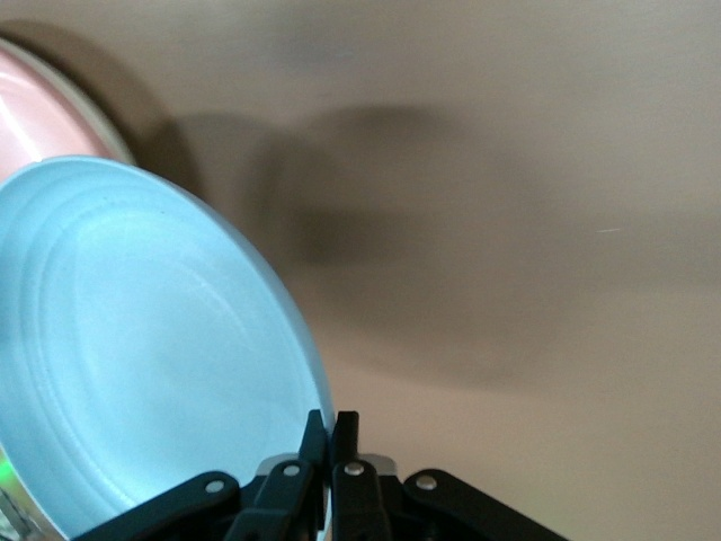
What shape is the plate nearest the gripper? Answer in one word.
Round
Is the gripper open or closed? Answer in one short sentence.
The gripper is closed, or very nearly so.
Measure the straight-line distance from the pink plate at 46,113 to the spot at pixel 330,183.
About 0.183 m.
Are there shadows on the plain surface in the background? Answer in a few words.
Yes, there are shadows.
